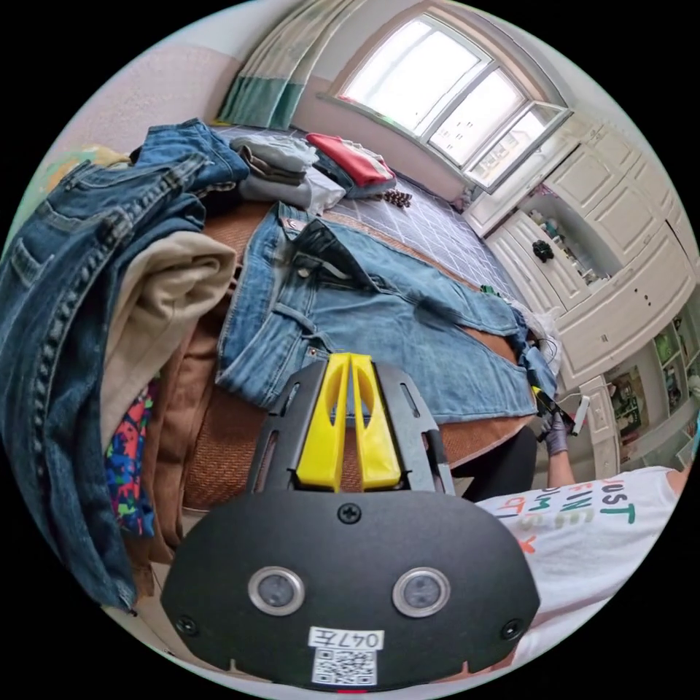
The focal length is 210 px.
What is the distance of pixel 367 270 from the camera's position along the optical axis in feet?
1.996

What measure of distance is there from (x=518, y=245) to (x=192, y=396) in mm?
3601

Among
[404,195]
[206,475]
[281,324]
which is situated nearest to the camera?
[206,475]

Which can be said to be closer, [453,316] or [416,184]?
[453,316]

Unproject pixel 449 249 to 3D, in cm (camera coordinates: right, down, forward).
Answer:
(87.6, -95.2, 157.3)

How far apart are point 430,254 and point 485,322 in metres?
0.566

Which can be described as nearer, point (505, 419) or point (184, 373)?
point (184, 373)

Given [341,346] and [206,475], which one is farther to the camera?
[341,346]

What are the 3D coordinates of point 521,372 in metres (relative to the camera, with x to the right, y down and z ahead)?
(1.172, 0.120, 1.124)

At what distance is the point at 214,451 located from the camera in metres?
0.285

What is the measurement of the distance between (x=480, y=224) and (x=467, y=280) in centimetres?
226.6

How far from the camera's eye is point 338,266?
53.8 centimetres

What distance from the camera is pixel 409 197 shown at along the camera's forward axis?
1405 mm

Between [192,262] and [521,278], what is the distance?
3.284m

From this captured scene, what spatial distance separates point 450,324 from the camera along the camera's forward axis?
32.50 inches

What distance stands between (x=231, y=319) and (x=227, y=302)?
0.243ft

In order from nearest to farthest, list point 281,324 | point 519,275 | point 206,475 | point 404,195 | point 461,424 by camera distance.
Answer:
point 206,475 → point 281,324 → point 461,424 → point 404,195 → point 519,275

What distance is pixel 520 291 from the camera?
212.6 centimetres

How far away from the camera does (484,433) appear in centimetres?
65.5

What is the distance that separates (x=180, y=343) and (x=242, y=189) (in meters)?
0.620

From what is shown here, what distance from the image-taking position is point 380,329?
53.7cm

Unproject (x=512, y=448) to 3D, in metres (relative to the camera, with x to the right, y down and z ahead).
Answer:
(0.779, 0.448, 0.752)

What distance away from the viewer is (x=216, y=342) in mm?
345
